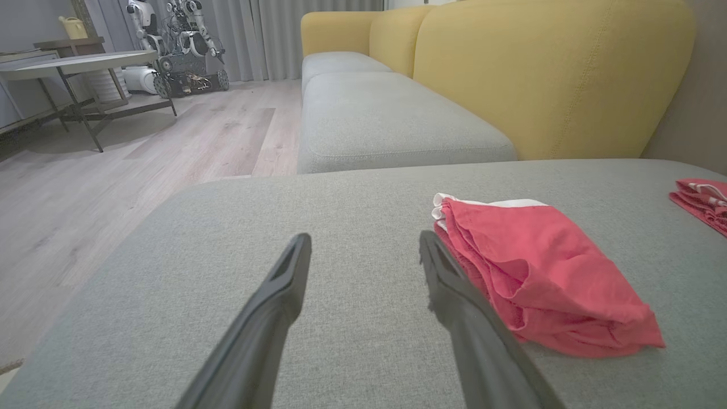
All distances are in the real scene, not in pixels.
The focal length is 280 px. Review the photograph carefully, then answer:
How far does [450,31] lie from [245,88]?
2.49 metres

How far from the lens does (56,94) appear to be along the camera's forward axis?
1844 mm

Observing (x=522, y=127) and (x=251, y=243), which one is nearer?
(x=251, y=243)

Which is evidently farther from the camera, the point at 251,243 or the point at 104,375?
the point at 251,243

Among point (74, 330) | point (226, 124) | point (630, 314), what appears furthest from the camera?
point (226, 124)

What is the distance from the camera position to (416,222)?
34.2 centimetres

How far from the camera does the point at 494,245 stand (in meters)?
0.24

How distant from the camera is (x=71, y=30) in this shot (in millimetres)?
1996

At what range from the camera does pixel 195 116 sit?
82.10 inches

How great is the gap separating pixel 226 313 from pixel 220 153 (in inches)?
57.80

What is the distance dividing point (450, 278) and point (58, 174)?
197.8 cm

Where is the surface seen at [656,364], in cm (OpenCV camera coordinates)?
(23.3, 11.8, 20.6)

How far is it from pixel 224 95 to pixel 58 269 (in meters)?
2.35

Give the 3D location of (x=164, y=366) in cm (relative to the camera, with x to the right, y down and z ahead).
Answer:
(-15.6, 11.8, 21.2)

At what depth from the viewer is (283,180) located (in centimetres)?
47.4

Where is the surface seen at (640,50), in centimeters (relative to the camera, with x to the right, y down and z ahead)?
(57.3, -34.3, 53.9)

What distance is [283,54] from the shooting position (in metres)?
3.26

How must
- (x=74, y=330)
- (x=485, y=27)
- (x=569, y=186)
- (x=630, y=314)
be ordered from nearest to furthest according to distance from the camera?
(x=630, y=314)
(x=74, y=330)
(x=569, y=186)
(x=485, y=27)

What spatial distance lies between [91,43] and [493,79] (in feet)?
9.94

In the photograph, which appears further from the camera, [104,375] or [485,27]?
[485,27]

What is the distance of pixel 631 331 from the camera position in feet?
0.64

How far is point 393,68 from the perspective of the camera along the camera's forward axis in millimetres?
1827

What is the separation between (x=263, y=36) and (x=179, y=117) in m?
1.71
